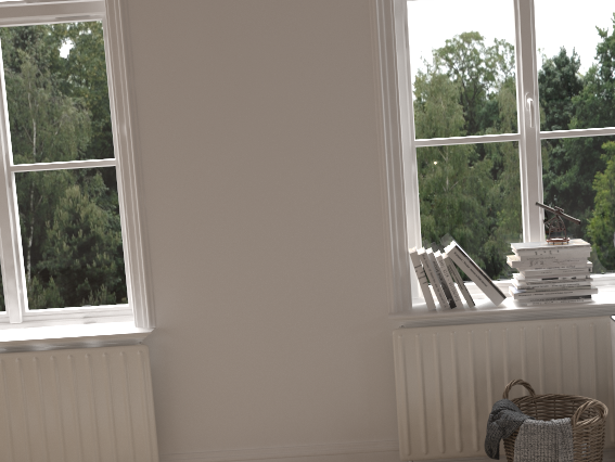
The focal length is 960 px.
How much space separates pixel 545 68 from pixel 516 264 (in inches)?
32.1

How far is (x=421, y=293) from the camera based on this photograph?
3968mm

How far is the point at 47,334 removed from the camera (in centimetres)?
390

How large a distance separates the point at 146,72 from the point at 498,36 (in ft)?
4.60

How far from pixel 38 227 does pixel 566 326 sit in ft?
7.18

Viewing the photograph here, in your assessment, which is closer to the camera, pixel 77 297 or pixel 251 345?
pixel 251 345

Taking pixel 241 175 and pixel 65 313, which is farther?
pixel 65 313

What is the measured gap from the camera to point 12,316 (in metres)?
4.09

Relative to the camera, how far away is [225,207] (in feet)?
12.5

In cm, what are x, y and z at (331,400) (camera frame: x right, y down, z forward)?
(10, 68, 385)

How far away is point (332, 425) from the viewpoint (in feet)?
12.7

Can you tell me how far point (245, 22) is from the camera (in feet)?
12.2

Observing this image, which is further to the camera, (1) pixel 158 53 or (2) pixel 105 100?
(2) pixel 105 100

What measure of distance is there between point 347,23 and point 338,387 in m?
1.43

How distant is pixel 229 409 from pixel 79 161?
118cm

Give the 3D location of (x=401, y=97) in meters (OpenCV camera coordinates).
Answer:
(0.38, -0.54, 3.88)

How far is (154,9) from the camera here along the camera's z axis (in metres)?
3.74

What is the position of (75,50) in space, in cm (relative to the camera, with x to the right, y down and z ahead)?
(-94, -73, 399)

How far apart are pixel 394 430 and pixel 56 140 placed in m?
1.81

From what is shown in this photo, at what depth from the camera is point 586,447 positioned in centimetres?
334

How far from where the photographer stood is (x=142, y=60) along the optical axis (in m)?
3.77
